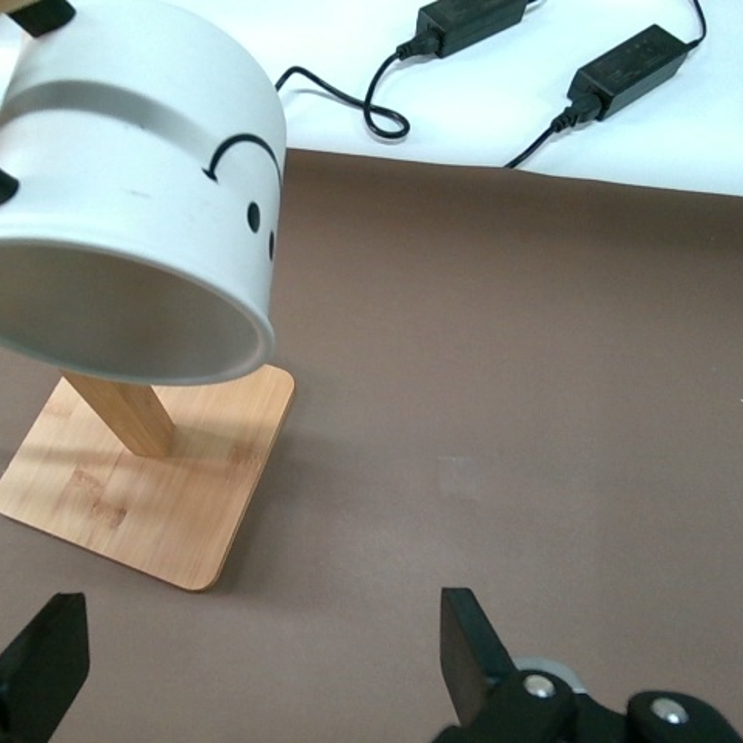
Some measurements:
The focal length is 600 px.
Quick sanity check: is the white smiley cup closer than 200 mm to the end effector tips? Return a boolean.
true

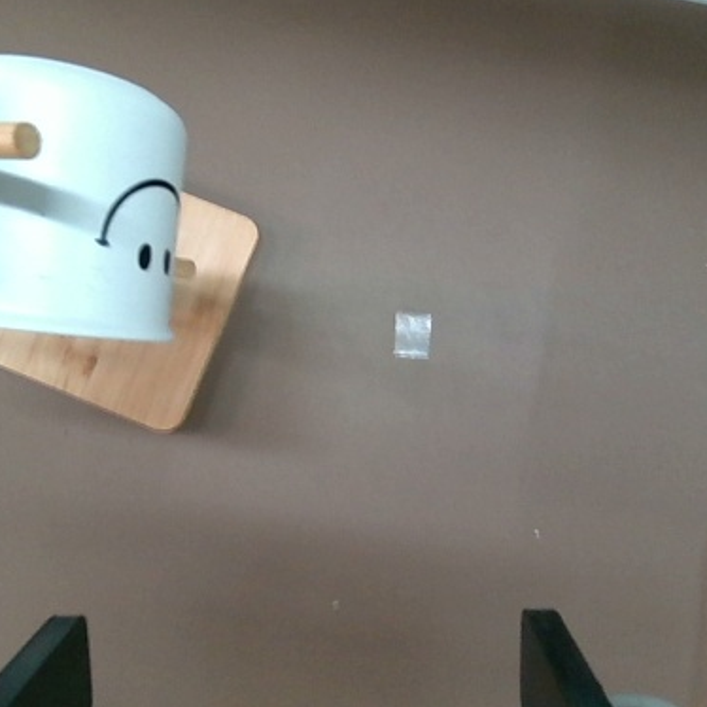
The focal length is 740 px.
Quick sanity check: is the cup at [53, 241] closer than 200 mm to the end effector tips? Return a boolean.
true

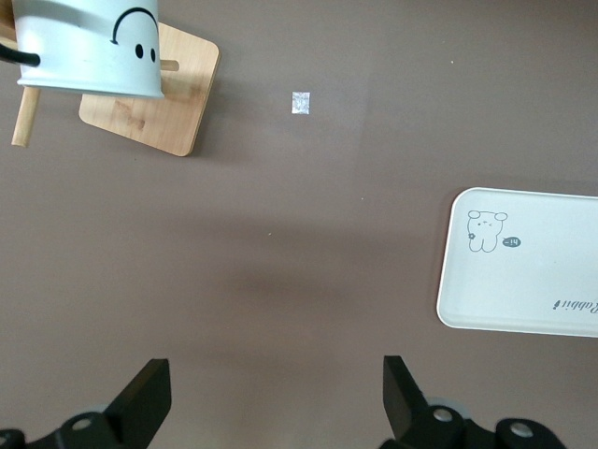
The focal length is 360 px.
Quick sanity check: is the white smiley cup closer than 94 mm to the end effector tips? Return a boolean.
false

